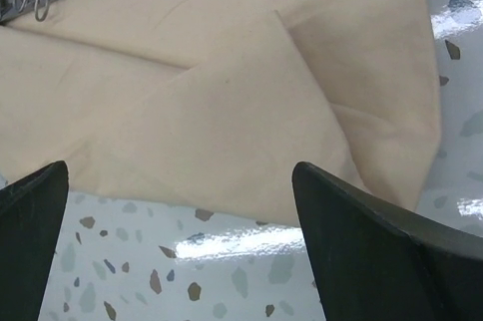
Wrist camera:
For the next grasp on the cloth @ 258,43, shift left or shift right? It's right for the cloth.
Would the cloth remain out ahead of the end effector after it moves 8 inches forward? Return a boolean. false
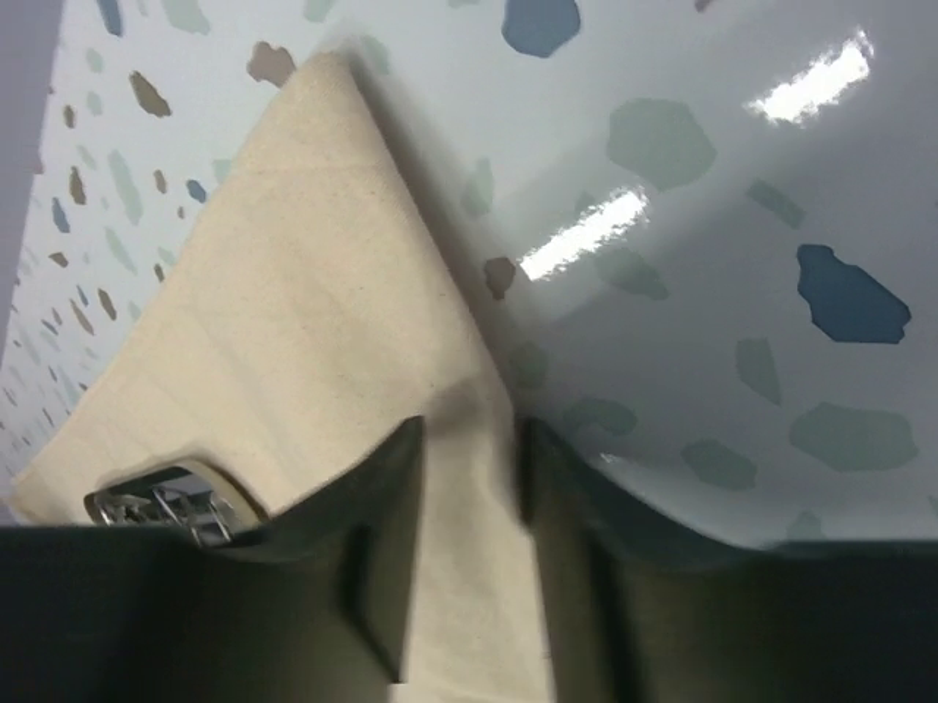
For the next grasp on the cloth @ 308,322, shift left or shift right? It's left for the cloth.
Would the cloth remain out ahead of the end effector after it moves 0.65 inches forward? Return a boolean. true
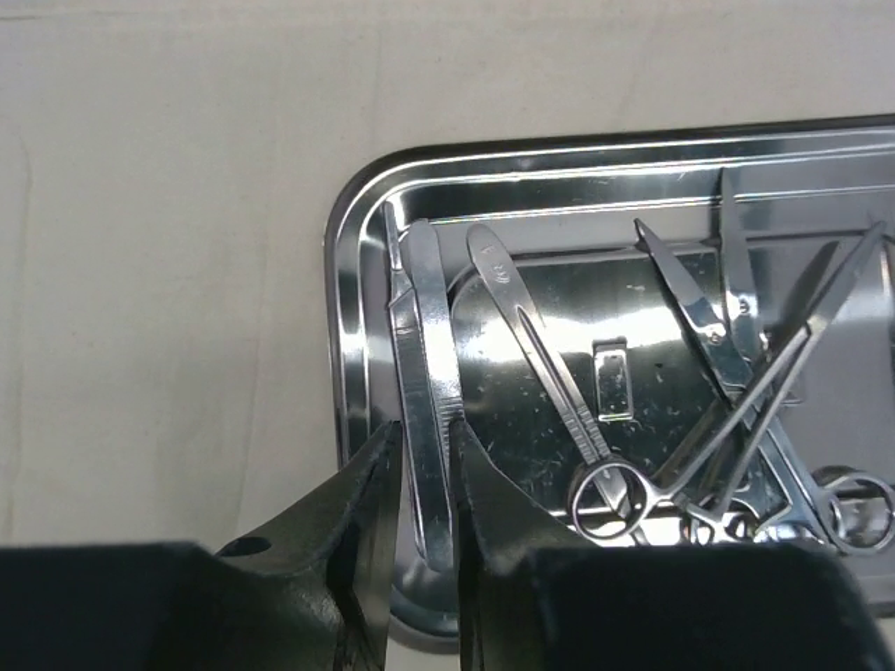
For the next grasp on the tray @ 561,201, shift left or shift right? It's right for the tray.
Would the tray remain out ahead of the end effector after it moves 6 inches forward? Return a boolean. false
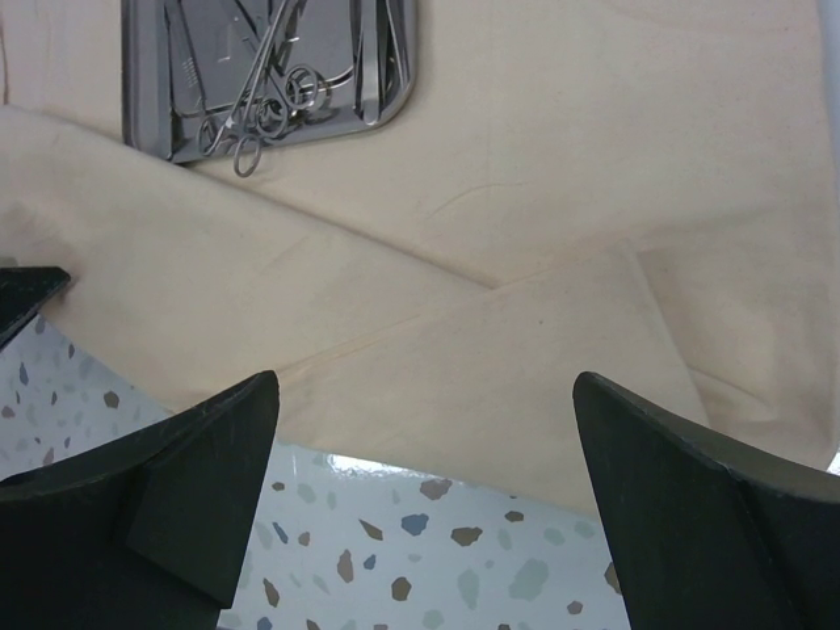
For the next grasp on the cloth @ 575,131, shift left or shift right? It's right for the cloth @ 575,131.
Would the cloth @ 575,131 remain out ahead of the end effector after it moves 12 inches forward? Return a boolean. false
